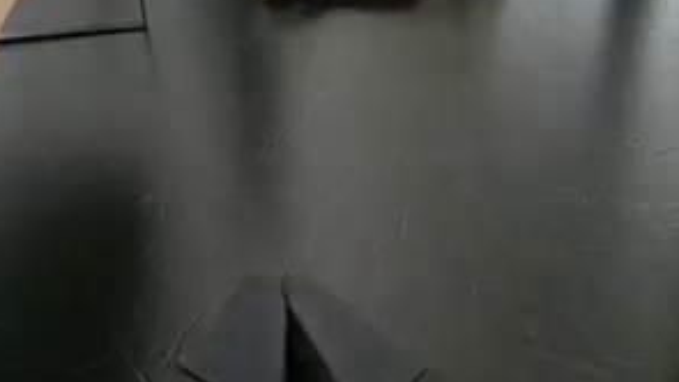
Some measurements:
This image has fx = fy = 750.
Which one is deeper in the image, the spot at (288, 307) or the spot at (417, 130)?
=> spot at (417, 130)
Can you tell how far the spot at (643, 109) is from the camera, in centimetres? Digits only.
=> 41.6
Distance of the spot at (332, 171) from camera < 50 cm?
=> yes
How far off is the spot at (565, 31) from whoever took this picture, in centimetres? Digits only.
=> 48.9
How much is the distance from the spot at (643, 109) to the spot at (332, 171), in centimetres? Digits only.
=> 16.8
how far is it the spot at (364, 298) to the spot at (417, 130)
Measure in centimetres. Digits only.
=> 12.7
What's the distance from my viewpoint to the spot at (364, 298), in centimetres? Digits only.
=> 30.4
